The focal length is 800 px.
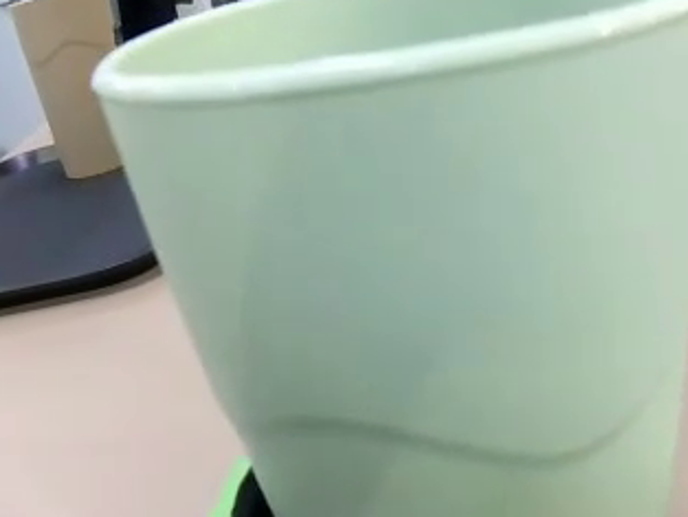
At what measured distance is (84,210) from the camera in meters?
0.573

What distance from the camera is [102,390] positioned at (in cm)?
34.3

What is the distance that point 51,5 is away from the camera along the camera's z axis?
1.898ft

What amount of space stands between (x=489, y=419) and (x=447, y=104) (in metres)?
0.038

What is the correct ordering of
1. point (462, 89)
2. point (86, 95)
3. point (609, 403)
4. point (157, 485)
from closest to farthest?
point (462, 89)
point (609, 403)
point (157, 485)
point (86, 95)

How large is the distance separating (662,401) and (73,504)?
24.2 centimetres

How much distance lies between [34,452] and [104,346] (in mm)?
81

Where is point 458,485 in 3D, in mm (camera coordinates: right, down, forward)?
(13, 27, 91)

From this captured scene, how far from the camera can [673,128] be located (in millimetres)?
78

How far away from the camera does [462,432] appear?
0.284ft

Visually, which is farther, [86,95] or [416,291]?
[86,95]

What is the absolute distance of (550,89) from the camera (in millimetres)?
68

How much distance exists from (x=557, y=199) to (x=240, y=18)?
0.261 ft

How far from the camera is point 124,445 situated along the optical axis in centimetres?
30.5

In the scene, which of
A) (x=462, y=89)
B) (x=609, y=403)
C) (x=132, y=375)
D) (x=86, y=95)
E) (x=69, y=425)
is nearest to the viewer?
(x=462, y=89)

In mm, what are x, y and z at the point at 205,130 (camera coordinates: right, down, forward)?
(-13, -12, 74)

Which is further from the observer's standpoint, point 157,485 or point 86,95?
point 86,95

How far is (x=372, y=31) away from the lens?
0.144m

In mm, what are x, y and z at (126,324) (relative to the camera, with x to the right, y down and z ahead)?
(-113, 34, 397)

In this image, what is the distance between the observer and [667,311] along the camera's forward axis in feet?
0.296

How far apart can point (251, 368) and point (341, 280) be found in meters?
0.021

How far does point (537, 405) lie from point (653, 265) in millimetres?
21
